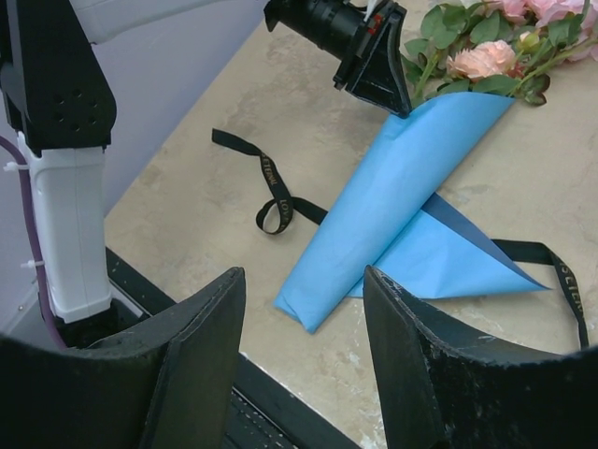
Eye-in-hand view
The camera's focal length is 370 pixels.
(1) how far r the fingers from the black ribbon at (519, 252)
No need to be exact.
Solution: 14 inches
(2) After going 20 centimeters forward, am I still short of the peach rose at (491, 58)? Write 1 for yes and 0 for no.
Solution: 1
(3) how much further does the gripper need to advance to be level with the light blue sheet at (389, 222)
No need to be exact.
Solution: 8 inches
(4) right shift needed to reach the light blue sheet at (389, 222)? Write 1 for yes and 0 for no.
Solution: 1
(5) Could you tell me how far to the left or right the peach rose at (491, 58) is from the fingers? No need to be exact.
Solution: right 9 inches
